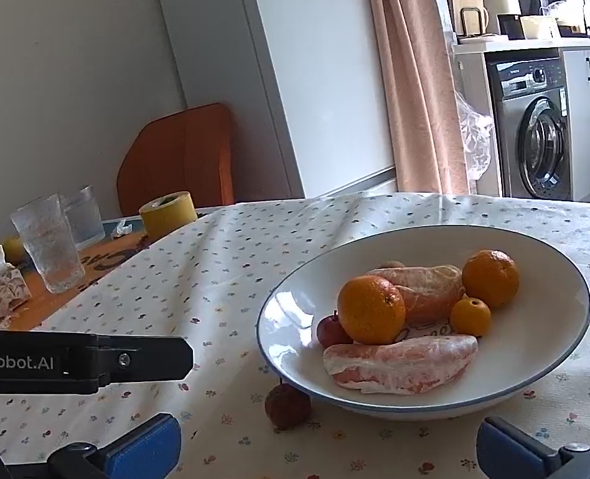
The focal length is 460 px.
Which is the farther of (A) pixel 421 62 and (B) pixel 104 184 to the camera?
(B) pixel 104 184

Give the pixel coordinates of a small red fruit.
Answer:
(328, 330)

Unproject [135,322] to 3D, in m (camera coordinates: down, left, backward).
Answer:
(0.075, 0.152, -0.419)

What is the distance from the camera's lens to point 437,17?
119.5 centimetres

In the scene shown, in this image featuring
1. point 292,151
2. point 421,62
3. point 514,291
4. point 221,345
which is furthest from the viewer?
point 421,62

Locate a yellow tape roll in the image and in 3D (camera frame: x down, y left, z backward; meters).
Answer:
(168, 211), at (-0.043, 0.179, -0.642)

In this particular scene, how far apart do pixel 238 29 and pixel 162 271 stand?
31.74 inches

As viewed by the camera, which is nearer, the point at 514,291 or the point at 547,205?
the point at 514,291

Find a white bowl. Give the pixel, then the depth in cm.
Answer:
[300,345], 28.9 cm

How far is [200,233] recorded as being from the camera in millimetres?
607

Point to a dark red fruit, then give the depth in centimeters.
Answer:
(286,405), 24.2 centimeters

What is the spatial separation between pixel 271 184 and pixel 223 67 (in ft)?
1.185

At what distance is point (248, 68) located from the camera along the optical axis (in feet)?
3.676

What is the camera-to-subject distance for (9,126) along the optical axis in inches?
46.39

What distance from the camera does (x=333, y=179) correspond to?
119.8 cm

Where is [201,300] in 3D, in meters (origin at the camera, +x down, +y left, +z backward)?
(0.052, 0.083, -0.403)

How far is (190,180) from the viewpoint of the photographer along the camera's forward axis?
126.4cm

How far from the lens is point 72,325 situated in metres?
0.446

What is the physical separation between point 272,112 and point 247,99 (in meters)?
0.111

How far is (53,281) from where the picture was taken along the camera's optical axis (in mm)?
570

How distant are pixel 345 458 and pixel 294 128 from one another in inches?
38.38
